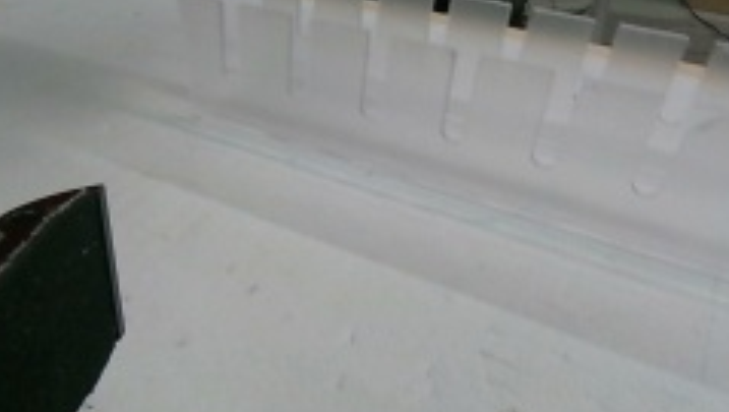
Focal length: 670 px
Compared with the point at 620,383, is the point at 47,135 closer to the camera?
No
Can you tell if the point at 309,230 is more than 10 cm away from the camera?
Yes
How much distance separates the camera from the point at 706,77? Answer in a sentence.
It's 27.3 cm away.
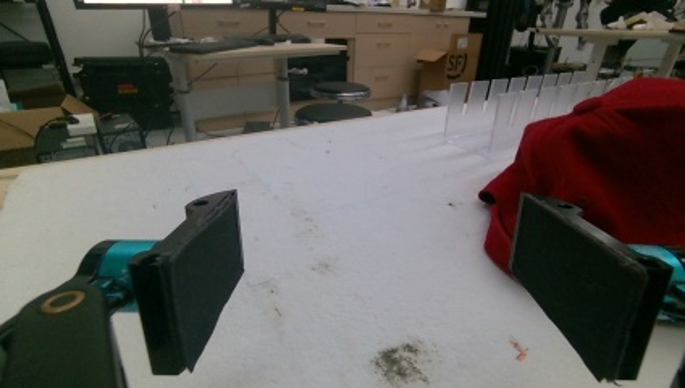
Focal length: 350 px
Compared with the point at 247,99, is the point at 138,18 closer to the camera?
No
Can you tell if the point at 600,269 is more than 4 cm away from the camera?
Yes
How much distance separates the camera from the point at 207,330? Answer in a sentence.
It's 8.0 cm away.
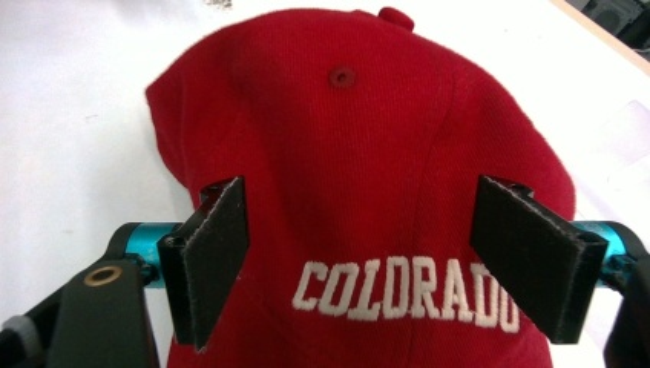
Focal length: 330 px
Compared with the point at 36,83, is the point at 534,305 closer to the camera?
Yes
Can you tell if the point at 169,201 is more than 40 cm away from the camera?
No
How much distance separates the camera from the point at 434,55? Answer in a sentence.
It's 10.9 cm away.
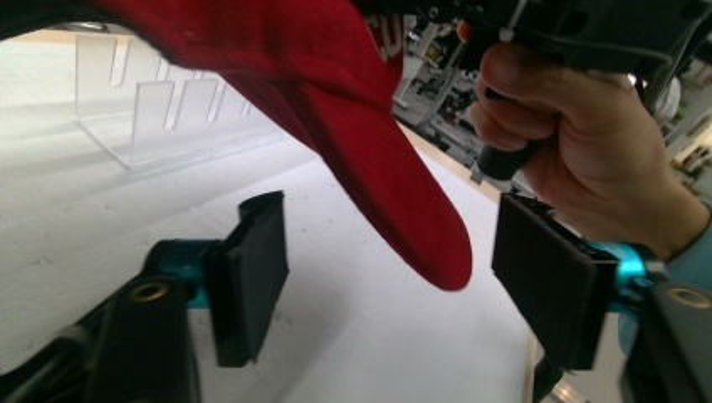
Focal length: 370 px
Compared with the point at 71,212, is the point at 93,318 closer to the camera?
Yes
Can you tell if the point at 113,318 is more than 10 cm away from the camera?
No
How much distance separates the camera from the point at 98,133? Answer in a sentence.
It's 27.6 cm away.
